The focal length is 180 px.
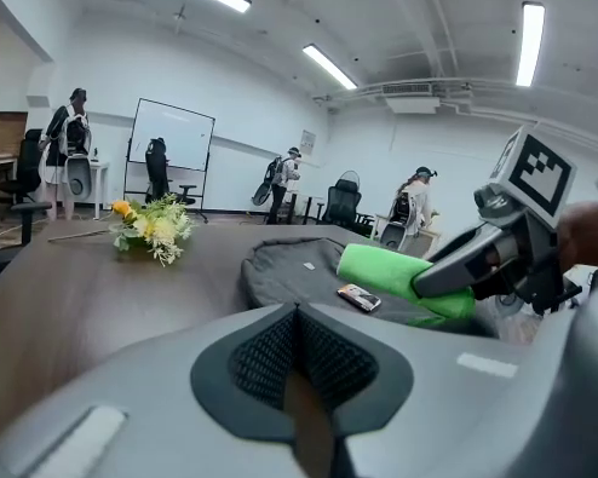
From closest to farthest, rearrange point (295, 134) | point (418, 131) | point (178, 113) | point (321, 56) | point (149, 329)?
point (149, 329), point (321, 56), point (178, 113), point (418, 131), point (295, 134)

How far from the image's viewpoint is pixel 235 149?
3.014m

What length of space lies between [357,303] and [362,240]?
2.044ft

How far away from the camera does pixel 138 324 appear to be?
0.548 ft

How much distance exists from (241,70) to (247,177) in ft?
6.724

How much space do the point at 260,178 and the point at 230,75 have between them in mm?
2066

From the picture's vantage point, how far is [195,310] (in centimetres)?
22.6

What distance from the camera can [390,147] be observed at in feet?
10.729

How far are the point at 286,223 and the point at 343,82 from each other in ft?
9.149

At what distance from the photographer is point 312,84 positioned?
3.067 meters

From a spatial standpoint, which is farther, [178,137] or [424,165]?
[424,165]

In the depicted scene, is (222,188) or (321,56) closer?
(321,56)

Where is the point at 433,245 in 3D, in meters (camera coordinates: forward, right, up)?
(2.161, 1.808, -0.121)

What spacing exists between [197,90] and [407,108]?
12.134 ft

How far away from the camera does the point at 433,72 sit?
1.842 metres

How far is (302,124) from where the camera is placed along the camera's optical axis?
143.78 inches

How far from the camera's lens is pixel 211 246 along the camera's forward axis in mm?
425

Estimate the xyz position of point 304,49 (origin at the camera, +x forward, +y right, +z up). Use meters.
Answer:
(1.631, 0.092, 2.442)

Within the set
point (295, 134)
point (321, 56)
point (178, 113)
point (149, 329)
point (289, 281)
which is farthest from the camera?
point (295, 134)

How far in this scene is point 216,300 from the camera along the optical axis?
10.15 inches

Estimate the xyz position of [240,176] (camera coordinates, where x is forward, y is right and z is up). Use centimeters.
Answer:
(329.9, -114.2, 121.1)

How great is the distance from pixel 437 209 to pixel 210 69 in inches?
182.87
